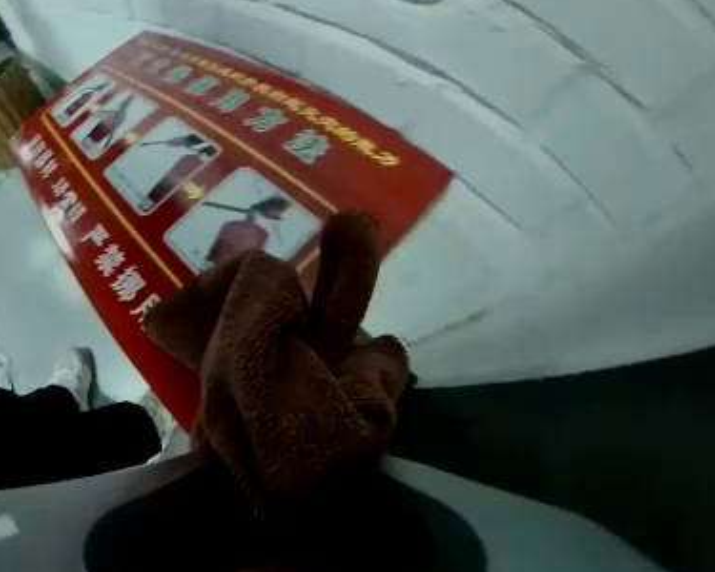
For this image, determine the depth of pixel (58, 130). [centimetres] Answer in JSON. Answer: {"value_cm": 15}
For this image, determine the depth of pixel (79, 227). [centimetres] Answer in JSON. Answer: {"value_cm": 12}
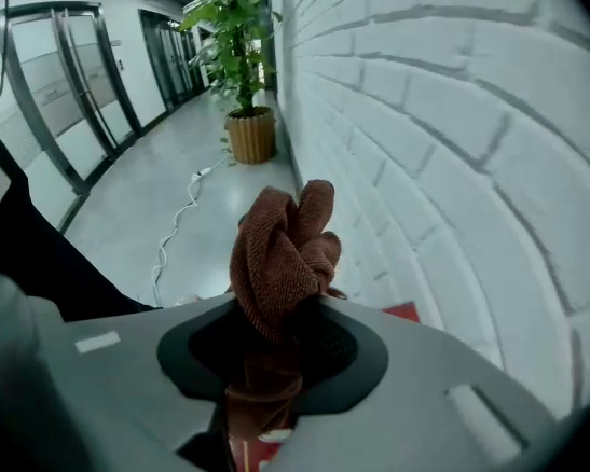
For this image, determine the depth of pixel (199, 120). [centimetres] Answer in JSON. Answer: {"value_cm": 201}
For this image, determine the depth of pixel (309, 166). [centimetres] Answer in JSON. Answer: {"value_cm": 67}
